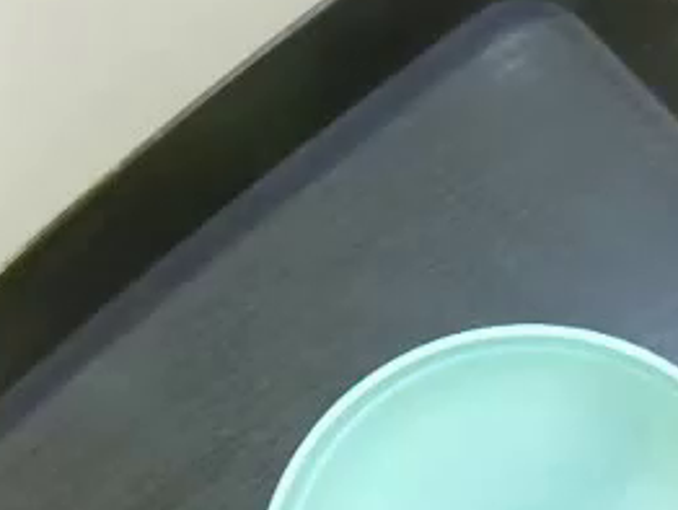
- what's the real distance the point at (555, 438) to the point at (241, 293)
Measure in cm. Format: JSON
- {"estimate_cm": 10.3}
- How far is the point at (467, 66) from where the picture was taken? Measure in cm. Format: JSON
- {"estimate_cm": 26.5}
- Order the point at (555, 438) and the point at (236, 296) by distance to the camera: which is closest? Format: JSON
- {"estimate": "point at (555, 438)"}
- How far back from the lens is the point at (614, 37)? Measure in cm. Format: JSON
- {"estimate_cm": 25.3}
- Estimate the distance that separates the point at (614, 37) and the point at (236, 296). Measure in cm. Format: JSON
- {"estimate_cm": 13.0}
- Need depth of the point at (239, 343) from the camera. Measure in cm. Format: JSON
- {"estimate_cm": 26.2}
